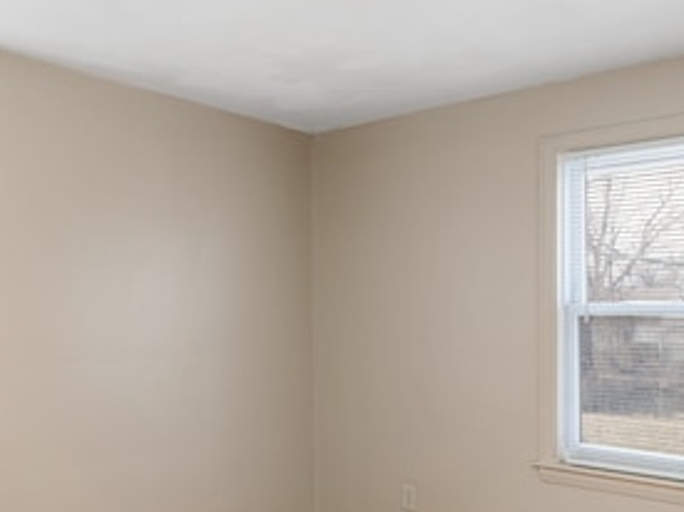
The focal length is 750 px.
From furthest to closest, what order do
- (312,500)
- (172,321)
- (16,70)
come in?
(312,500) > (172,321) > (16,70)

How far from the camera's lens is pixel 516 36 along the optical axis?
2918 millimetres

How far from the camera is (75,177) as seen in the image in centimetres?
318

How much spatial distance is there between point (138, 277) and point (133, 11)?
127 cm

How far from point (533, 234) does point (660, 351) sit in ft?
2.45

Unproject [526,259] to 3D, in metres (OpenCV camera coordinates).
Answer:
(0.85, 0.02, 3.56)

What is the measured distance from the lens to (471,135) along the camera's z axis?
3.77 m

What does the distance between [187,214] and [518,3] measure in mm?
1846

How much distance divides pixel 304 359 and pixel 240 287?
2.16 ft

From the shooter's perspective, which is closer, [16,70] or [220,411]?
[16,70]

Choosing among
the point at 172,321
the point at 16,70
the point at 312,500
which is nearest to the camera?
the point at 16,70

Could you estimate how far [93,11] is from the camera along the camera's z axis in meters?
2.59

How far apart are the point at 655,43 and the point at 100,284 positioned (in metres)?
2.46

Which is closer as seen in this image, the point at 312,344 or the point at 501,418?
the point at 501,418

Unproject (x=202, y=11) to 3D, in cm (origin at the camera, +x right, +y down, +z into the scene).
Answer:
(-48, -84, 261)

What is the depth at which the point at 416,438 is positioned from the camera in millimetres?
3893

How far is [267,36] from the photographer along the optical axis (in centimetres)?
286

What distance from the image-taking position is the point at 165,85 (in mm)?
3470

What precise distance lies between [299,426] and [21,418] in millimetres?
1742

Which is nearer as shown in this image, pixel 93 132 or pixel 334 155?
pixel 93 132

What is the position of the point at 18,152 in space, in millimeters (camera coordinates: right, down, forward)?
(-1303, -411, 2978)

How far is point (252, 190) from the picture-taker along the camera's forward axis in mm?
4059

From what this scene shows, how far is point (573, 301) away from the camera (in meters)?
3.45
